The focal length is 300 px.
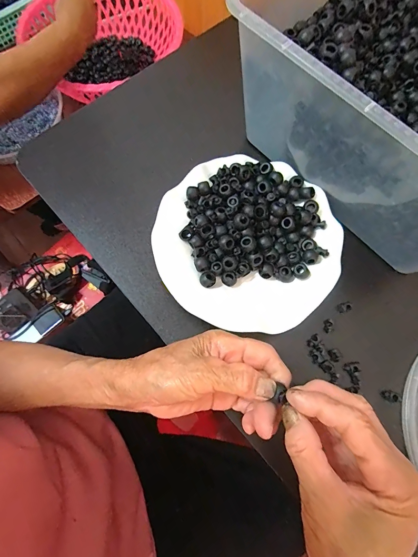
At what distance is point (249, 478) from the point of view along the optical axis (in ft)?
1.528

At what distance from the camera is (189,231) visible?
30.1 cm

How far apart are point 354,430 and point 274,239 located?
0.604ft

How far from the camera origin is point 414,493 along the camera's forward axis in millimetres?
162

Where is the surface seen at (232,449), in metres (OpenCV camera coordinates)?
(0.039, 0.277, 0.488)

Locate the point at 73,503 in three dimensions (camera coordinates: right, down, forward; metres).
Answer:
(-0.125, 0.207, 0.278)

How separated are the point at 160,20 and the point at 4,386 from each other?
2.426 ft

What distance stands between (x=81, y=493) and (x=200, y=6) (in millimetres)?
902

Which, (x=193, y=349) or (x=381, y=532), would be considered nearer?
(x=381, y=532)

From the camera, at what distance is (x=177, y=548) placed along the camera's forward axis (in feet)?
1.383

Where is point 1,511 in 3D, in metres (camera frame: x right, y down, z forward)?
(-0.140, 0.158, 0.204)

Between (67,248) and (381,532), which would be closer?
(381,532)

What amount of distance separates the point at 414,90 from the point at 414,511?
1.232 ft

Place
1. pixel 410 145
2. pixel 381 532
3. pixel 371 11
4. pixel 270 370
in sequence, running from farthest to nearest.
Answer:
pixel 371 11 → pixel 270 370 → pixel 410 145 → pixel 381 532

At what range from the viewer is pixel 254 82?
279 mm

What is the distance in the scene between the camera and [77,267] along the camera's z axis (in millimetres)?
703

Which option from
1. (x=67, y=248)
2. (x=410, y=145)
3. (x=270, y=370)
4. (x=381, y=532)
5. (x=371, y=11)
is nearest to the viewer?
(x=381, y=532)

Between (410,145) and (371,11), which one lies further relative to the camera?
(371,11)

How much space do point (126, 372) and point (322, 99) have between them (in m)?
0.267

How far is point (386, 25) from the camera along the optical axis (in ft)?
1.011

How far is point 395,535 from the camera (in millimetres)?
161

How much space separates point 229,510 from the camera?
1.464 ft

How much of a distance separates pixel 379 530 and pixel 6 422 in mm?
314
